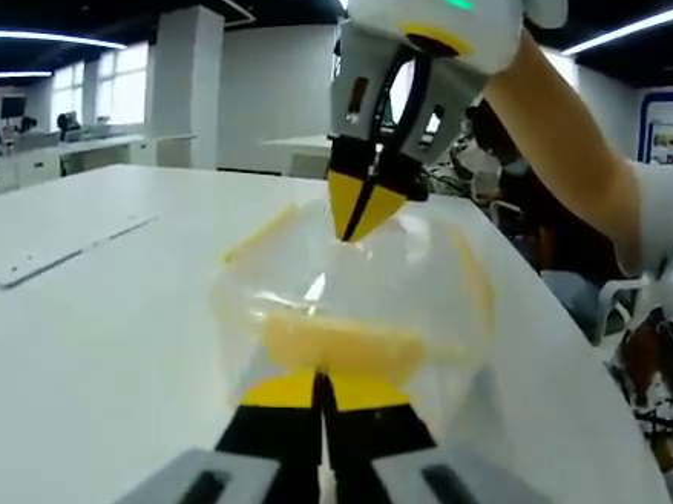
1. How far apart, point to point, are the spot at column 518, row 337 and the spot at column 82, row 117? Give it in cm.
732.4 cm
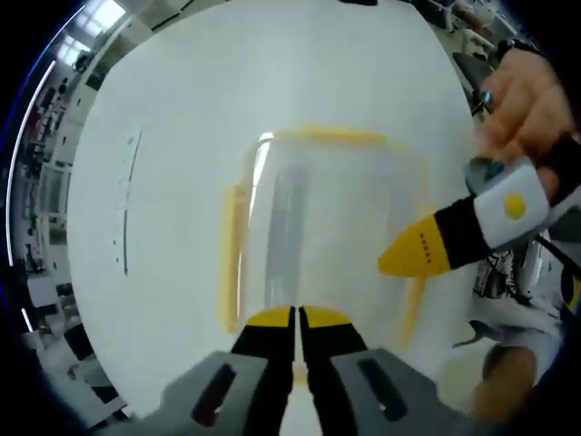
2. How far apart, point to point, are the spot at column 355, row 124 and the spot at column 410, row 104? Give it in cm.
9.0 cm
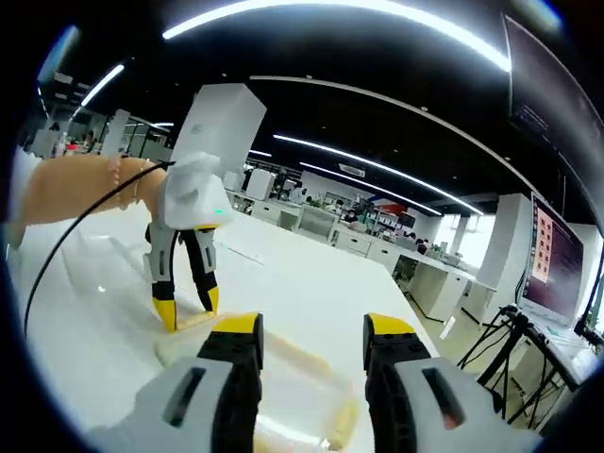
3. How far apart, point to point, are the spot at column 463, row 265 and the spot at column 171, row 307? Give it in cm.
588.1 cm
